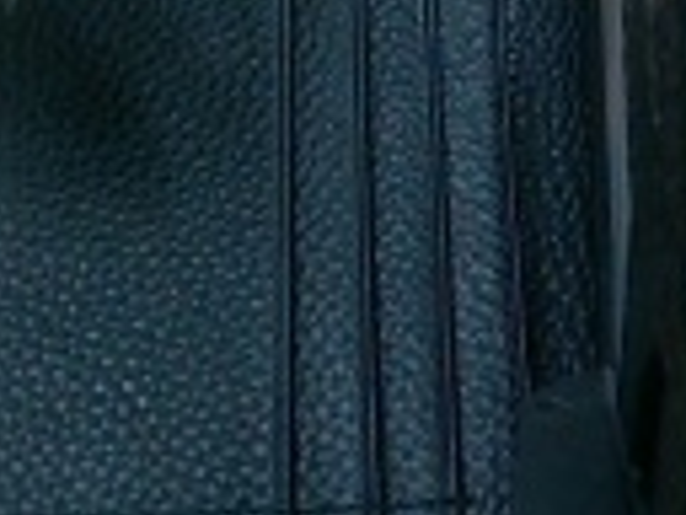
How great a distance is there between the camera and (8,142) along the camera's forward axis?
17.9 centimetres

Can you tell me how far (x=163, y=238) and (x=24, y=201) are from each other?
0.021 m

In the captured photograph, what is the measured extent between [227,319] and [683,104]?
0.093 meters

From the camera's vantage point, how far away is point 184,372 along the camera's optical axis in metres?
0.155

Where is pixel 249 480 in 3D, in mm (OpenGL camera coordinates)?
(-11, -27, -144)

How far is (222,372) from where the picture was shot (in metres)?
0.154

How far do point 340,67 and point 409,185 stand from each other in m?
0.021

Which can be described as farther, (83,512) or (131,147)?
(131,147)

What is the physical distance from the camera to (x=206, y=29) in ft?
0.590

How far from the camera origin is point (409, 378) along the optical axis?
14.8cm

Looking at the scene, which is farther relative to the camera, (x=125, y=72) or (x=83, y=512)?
(x=125, y=72)

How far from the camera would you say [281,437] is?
146 millimetres

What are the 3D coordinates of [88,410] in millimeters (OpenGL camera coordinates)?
(-31, -20, -154)

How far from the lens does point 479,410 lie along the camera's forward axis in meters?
0.145

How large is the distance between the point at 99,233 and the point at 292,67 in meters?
0.036

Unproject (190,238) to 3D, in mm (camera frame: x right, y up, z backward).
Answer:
(-20, 2, -167)

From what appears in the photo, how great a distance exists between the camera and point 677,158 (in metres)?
0.075

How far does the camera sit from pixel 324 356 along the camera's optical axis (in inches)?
5.98

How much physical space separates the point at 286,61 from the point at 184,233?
0.096 feet
